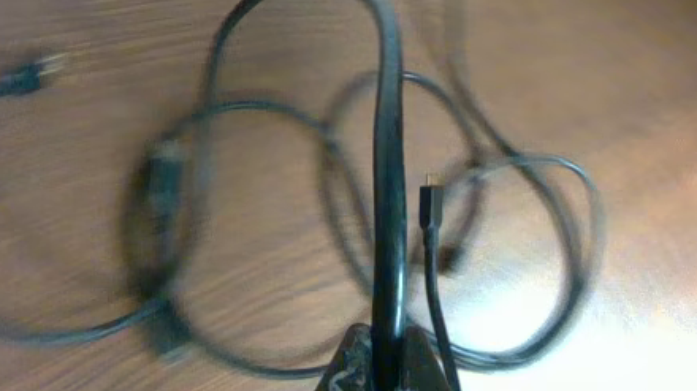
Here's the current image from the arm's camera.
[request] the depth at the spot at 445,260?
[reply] 378 millimetres
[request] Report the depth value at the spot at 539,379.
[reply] 391 millimetres
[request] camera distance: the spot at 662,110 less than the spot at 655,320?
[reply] No
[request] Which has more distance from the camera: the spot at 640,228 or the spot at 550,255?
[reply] The spot at 640,228
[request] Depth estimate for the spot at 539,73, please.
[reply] 472 millimetres
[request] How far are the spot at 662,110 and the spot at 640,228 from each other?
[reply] 164 millimetres
